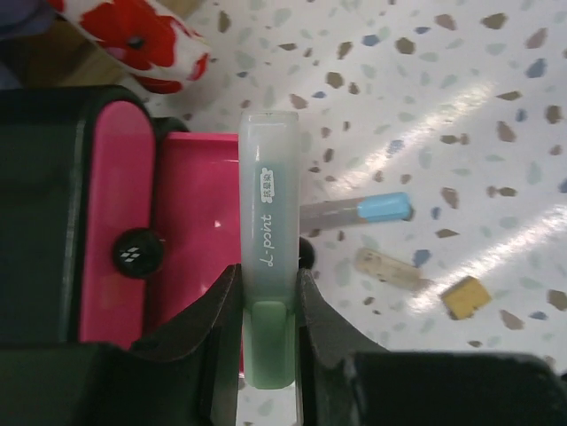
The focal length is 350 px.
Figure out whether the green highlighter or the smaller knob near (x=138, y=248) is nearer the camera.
the green highlighter
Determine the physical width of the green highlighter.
~2.2 centimetres
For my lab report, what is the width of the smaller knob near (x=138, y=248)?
~2.8 centimetres
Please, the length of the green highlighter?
~11.2 centimetres
